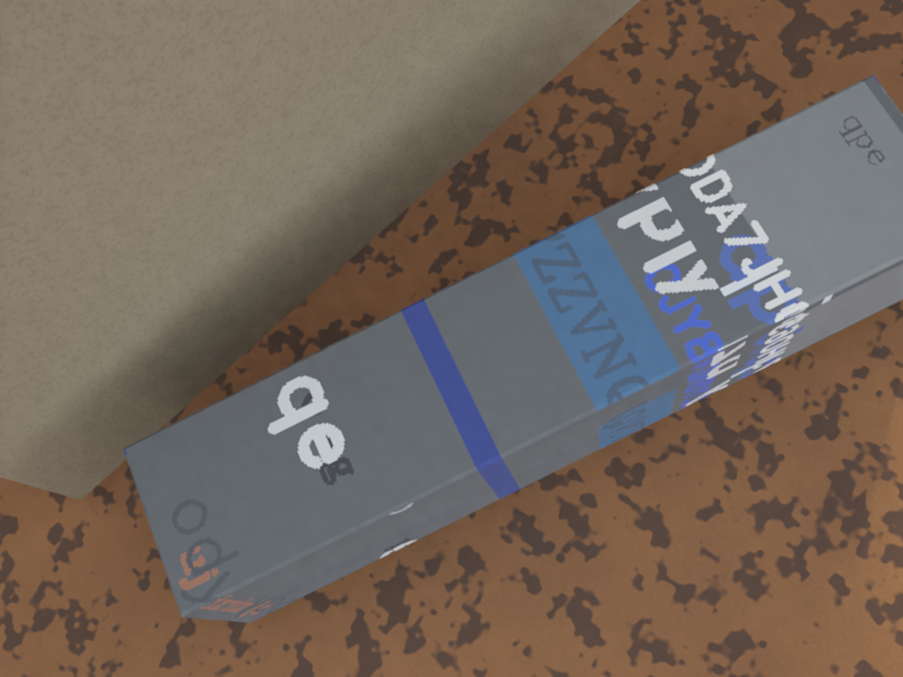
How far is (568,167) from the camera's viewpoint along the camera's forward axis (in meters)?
0.277

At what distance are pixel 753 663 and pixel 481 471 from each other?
0.081 metres

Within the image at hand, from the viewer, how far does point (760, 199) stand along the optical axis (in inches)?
8.63

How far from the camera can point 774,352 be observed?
23.9 centimetres

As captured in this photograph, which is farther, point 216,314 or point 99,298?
point 216,314

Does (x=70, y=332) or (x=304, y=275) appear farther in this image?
(x=304, y=275)

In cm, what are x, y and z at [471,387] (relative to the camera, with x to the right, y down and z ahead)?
(0.4, 1.1, 21.7)

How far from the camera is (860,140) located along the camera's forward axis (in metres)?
0.220

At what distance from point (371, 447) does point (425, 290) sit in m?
0.068

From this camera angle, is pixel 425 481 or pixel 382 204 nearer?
pixel 425 481

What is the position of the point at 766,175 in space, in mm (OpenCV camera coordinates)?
(70, -36, 221)

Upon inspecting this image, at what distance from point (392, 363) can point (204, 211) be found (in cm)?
5.3

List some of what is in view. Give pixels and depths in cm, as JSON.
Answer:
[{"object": "box", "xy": [531, 361], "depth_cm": 21.7}]

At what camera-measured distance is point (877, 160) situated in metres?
0.218

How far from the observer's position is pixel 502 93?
272 mm

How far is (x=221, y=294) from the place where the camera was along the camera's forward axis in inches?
9.68

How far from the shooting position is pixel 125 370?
0.788 ft

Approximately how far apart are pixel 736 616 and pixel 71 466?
0.555ft
